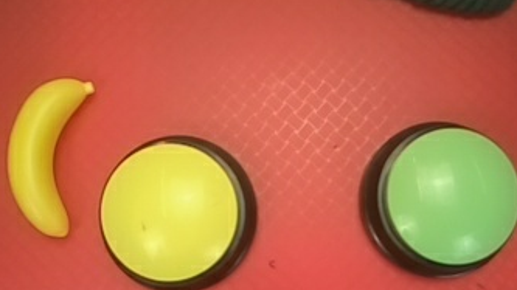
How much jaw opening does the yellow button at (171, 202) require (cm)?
7.2
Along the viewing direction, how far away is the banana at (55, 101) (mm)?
279
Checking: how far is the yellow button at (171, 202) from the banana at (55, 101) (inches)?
3.6
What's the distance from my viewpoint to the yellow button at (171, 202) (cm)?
26.0
